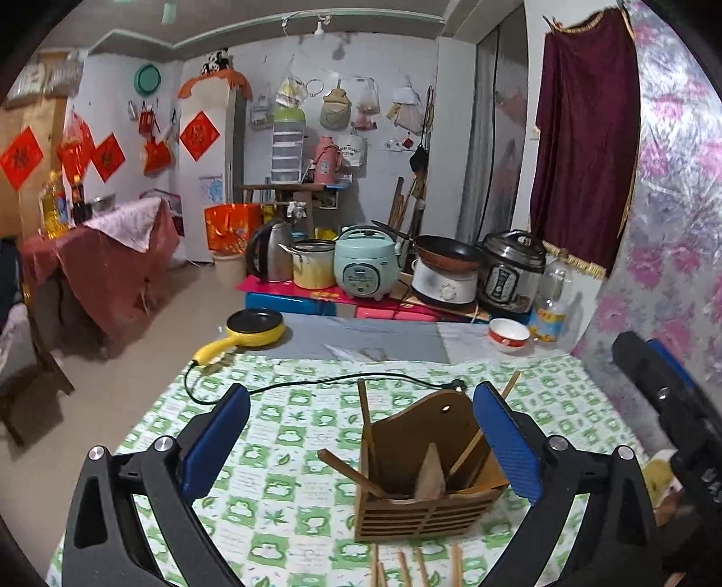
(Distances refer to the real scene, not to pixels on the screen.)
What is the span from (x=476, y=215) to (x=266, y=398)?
2.140 m

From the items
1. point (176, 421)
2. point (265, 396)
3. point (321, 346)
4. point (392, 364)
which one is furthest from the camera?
point (321, 346)

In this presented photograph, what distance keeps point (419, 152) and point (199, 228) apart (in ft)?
6.579

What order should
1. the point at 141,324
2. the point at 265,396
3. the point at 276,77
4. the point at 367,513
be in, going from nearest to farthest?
the point at 367,513, the point at 265,396, the point at 141,324, the point at 276,77

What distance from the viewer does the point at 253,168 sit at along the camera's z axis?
6.982 feet

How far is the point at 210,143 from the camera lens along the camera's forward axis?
1.712 m

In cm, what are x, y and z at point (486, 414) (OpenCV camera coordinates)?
(5.0, 4.3, 9.8)

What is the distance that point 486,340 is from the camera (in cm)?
71.9

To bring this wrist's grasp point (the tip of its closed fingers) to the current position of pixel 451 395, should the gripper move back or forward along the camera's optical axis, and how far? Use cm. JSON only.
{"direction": "forward", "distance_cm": 9.6}

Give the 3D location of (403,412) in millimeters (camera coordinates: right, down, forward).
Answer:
(36, 94, 233)

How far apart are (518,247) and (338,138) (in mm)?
1787

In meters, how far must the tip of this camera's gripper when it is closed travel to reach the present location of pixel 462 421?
0.161

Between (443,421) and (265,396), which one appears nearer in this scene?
(443,421)

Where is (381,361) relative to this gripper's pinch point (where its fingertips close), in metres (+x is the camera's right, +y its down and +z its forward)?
(0.043, 0.083, 0.472)

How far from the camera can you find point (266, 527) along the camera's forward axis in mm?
240

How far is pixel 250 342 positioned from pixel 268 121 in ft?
7.145

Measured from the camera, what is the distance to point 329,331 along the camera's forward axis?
733 mm

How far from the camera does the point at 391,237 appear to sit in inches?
33.91

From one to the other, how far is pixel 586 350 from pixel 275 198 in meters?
2.093

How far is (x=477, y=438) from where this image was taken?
0.236m

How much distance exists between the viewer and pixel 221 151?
1.757 m

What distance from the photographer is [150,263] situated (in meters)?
1.338

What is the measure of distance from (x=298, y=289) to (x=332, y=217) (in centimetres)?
154.6

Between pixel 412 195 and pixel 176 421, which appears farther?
pixel 412 195

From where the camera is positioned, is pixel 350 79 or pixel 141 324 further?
pixel 350 79

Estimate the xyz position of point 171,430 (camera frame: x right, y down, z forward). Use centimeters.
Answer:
(-31.4, 20.1, 34.4)

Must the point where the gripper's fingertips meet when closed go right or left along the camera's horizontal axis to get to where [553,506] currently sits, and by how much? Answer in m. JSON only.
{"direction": "right", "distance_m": 0.047}
